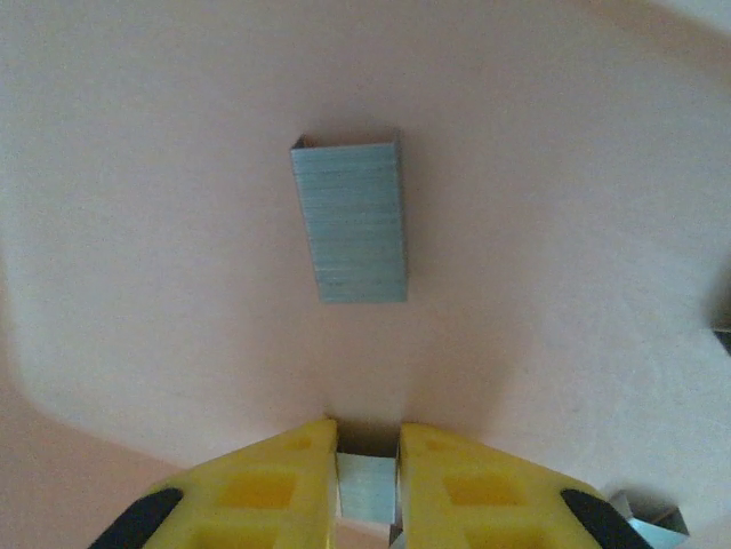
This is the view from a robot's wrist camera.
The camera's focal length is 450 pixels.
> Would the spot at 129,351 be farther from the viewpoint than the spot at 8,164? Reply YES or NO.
YES
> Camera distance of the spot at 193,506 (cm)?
5.9 centimeters
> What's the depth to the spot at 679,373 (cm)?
6.9 centimeters
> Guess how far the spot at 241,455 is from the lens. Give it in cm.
7.3 centimeters
